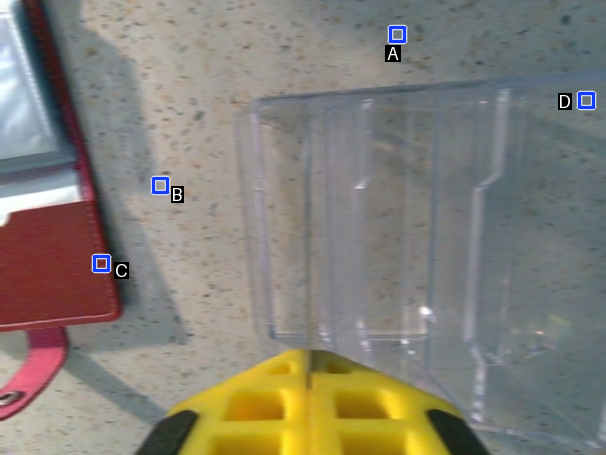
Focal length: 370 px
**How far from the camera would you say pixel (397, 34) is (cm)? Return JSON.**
{"value_cm": 14.0}

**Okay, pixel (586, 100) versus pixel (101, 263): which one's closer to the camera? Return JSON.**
{"value": "pixel (586, 100)"}

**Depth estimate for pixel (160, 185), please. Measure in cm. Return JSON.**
{"value_cm": 16.5}

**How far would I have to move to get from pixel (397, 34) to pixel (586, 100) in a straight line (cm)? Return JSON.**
{"value_cm": 7.6}

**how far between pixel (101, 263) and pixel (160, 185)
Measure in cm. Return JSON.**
{"value_cm": 4.7}

